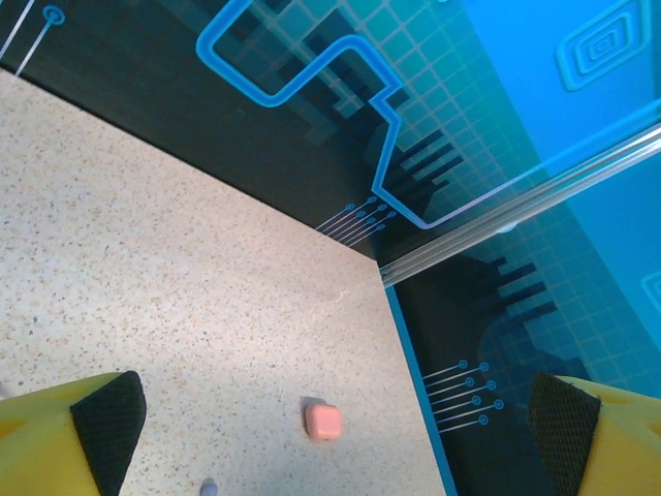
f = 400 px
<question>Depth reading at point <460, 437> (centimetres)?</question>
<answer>Looks like 78.8 cm.</answer>
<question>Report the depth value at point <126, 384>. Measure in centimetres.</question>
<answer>Approximately 8.8 cm.</answer>
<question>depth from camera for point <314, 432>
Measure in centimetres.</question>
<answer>About 50.6 cm from the camera.</answer>
